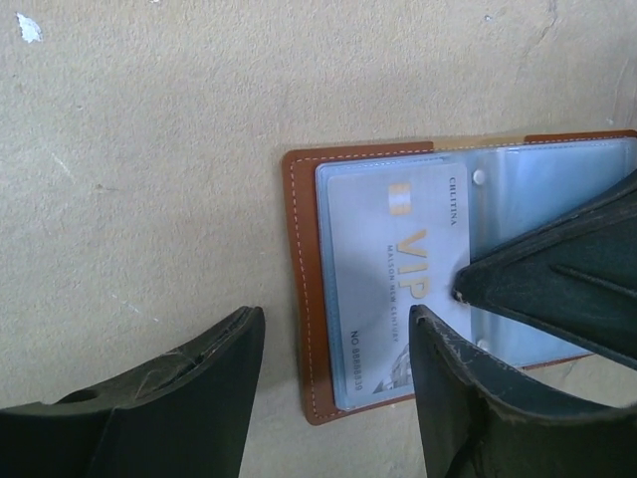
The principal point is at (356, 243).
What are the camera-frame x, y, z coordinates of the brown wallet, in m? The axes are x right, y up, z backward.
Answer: [-0.019, 0.029, -0.147]
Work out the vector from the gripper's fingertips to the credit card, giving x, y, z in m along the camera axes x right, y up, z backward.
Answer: [0.021, 0.039, -0.008]
